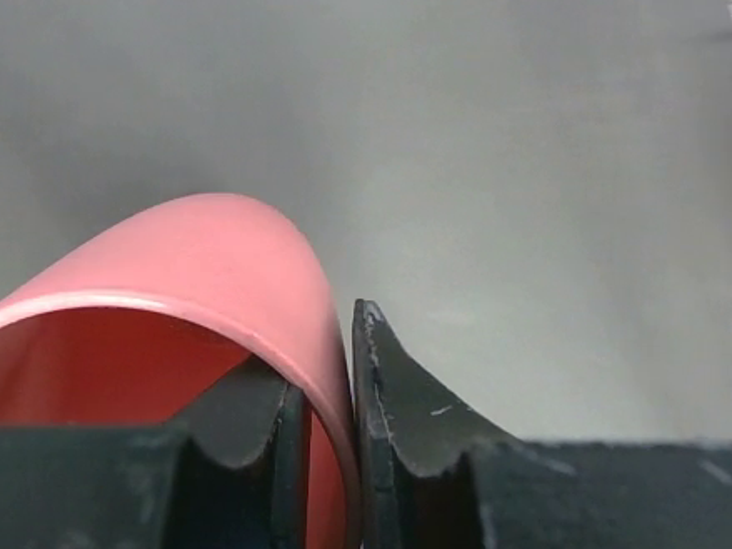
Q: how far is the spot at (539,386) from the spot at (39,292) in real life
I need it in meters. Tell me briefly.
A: I'd say 0.207 meters.
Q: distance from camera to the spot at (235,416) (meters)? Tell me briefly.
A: 0.083 meters from the camera.
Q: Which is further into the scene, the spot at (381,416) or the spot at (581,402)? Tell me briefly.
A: The spot at (581,402) is further away.
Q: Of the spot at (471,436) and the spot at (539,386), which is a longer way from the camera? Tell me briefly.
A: The spot at (539,386) is farther.
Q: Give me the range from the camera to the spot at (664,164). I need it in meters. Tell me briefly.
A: I'd say 0.245 meters.
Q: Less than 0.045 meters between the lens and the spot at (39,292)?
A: No
